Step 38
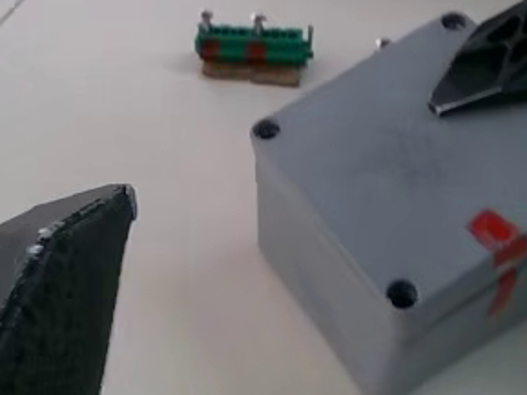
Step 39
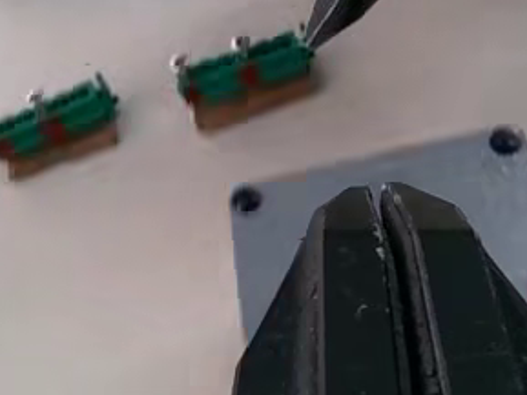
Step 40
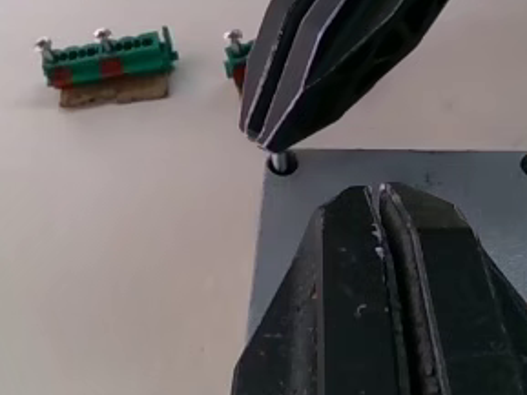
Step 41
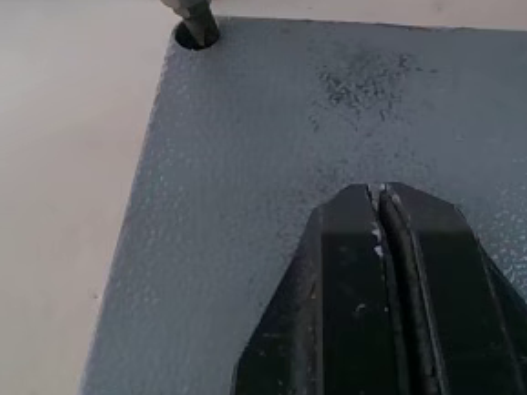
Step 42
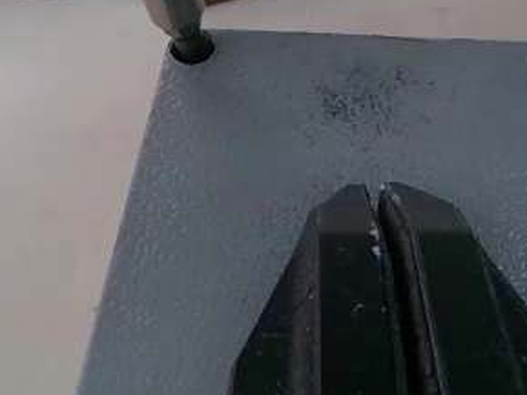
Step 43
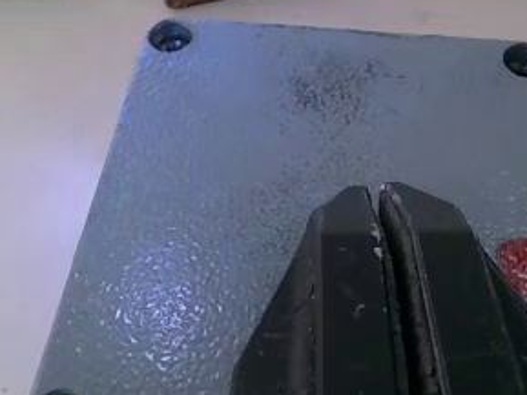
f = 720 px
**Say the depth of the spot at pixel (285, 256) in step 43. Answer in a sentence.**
Its depth is about 10.3 centimeters.

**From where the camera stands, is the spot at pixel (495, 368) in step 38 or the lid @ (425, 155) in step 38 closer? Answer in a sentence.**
The lid @ (425, 155) in step 38 is nearer.

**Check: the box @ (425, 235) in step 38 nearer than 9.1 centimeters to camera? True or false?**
false

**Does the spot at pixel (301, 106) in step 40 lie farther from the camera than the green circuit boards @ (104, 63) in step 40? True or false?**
false

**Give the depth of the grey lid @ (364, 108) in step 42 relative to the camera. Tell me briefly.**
Roughly 11.3 centimeters from the viewpoint.

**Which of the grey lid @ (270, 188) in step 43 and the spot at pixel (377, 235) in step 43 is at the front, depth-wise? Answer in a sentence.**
The spot at pixel (377, 235) in step 43 is nearer.

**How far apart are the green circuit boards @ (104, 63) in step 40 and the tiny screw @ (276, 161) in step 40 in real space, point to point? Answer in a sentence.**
I'd say 12.8 centimeters.

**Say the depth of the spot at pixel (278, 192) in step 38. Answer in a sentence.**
The depth is 19.8 centimeters.

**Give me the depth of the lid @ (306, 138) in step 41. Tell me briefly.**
11.0 centimeters from the camera.

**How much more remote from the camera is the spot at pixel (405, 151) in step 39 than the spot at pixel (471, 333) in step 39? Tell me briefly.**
10.6 centimeters more distance.

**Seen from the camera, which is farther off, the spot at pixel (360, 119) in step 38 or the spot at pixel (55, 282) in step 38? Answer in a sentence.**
That would be the spot at pixel (360, 119) in step 38.

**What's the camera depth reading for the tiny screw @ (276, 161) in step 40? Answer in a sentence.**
That's 15.4 centimeters.

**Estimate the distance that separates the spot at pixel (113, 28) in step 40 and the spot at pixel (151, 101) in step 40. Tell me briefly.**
Just about 4.5 centimeters.

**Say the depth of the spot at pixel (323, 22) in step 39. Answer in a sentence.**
Its depth is about 19.3 centimeters.

